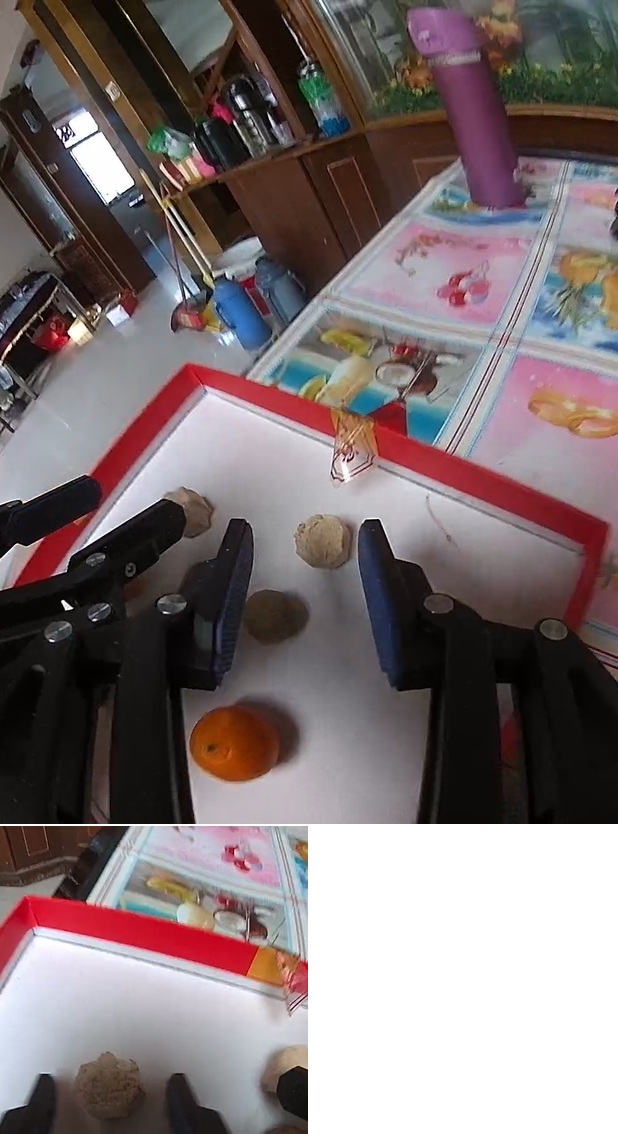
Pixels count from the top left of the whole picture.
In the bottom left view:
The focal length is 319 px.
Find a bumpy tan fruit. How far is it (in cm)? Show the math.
Pixel: (109, 1092)
Opposite edges: (75, 1094), (140, 1078)
Size in the image = √((140 - 75)² + (1094 - 1078)²) = 67 px
Physical size ≈ 2.5 cm
Depth = focal length · physical size / size in the image = 319 · 2.5 / 67 = 11.9 cm
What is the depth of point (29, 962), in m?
0.169
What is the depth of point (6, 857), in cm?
128.9
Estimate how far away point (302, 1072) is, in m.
0.104
